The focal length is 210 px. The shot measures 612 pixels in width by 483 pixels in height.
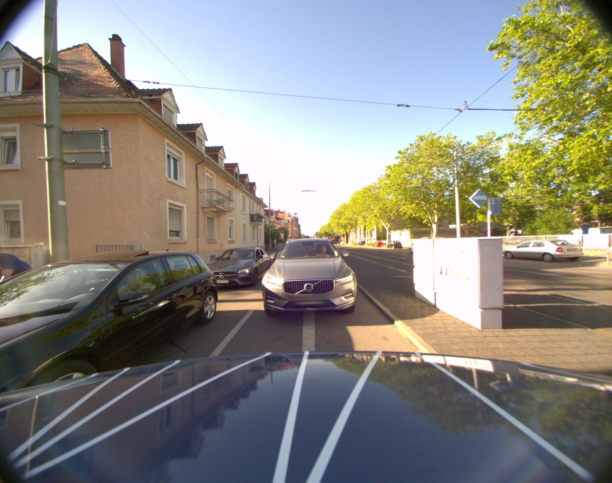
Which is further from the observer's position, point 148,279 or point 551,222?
point 551,222

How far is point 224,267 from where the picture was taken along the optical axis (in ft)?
25.4

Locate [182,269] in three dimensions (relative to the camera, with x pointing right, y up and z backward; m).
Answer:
(-2.33, -0.48, -4.01)

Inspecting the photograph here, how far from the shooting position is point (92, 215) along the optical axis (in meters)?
9.23

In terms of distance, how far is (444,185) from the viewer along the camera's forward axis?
3032 cm

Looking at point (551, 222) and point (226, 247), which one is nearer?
point (226, 247)

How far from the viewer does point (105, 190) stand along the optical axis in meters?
9.18

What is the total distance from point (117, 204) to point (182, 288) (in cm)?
850

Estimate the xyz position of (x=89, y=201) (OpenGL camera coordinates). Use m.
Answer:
(-9.32, 1.79, -9.19)

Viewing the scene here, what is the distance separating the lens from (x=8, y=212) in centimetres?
942

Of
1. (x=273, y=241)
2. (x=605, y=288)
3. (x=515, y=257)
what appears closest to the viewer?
(x=605, y=288)

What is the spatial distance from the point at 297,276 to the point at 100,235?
1013cm

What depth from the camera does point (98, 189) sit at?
30.1 feet

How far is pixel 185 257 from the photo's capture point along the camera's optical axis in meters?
12.5

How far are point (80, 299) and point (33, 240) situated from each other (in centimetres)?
1038

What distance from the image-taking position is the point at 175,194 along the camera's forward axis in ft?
38.5

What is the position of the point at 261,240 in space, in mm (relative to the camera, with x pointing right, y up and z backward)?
(-7025, 581, -33141)

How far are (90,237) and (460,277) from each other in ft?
43.2

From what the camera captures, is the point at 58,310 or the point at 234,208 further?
the point at 234,208

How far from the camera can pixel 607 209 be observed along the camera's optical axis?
1381 inches

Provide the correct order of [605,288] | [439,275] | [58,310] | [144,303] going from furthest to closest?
[605,288] > [439,275] > [58,310] > [144,303]

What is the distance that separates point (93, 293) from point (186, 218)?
10584 mm

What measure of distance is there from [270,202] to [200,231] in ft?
82.9
